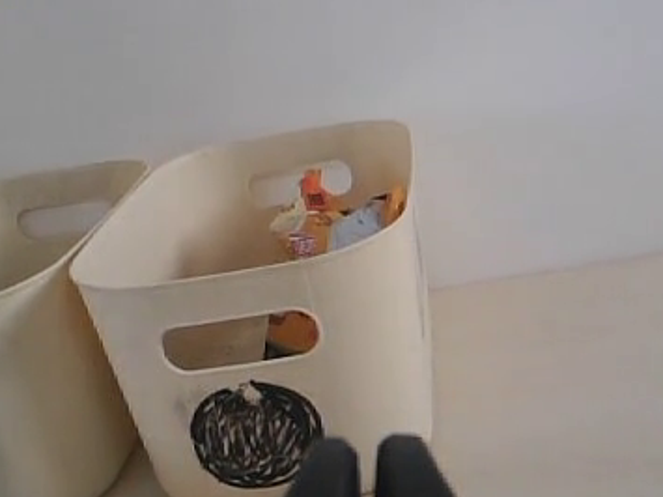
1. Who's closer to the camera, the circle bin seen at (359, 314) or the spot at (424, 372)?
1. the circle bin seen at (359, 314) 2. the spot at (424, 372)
1
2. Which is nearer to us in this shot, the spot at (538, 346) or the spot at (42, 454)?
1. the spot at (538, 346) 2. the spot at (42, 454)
2
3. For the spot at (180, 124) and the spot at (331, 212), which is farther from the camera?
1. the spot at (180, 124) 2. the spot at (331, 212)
1
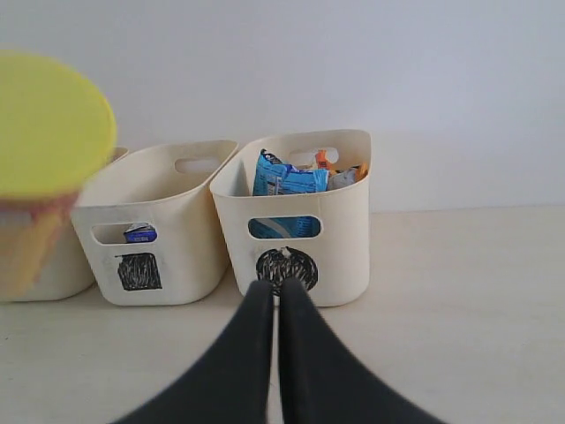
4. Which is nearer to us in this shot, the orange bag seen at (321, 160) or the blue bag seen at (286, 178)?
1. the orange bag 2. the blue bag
2
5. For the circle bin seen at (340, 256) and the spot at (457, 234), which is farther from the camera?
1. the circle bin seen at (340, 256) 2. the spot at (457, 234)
2
